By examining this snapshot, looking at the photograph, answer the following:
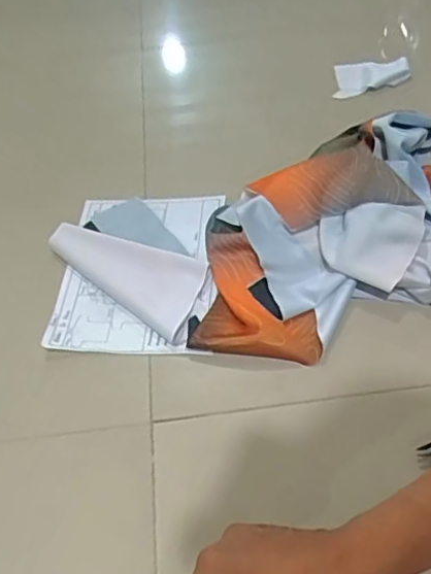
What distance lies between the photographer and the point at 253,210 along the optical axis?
0.61 meters

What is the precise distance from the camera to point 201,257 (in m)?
0.62

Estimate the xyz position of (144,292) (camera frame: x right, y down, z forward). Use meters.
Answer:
(-0.070, 0.005, 0.602)

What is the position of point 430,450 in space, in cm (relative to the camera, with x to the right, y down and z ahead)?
(17.3, 13.2, 47.3)

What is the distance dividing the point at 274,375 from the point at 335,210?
0.18 m

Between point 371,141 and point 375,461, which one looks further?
point 371,141

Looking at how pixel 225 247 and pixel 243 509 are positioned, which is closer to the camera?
pixel 243 509

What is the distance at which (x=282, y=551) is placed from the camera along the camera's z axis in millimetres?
354

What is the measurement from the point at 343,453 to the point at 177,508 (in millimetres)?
142

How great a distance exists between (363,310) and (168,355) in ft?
0.63

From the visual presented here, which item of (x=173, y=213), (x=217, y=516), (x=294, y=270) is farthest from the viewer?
(x=173, y=213)

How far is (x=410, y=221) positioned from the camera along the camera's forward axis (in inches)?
23.04

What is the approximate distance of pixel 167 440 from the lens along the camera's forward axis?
1.682 feet

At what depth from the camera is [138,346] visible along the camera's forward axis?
0.57 metres

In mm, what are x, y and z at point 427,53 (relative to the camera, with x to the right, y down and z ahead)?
(435, -480, 1228)

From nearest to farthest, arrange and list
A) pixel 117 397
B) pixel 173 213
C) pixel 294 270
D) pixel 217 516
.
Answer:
pixel 217 516
pixel 117 397
pixel 294 270
pixel 173 213

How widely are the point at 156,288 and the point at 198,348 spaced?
8.4 cm

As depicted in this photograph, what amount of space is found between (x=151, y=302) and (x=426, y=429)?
0.28 meters

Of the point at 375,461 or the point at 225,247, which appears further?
the point at 225,247

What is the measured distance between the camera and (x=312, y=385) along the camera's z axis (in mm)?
528

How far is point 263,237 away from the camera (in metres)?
0.60

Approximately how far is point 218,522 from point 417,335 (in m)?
0.25

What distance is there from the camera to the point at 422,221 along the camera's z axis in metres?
0.59
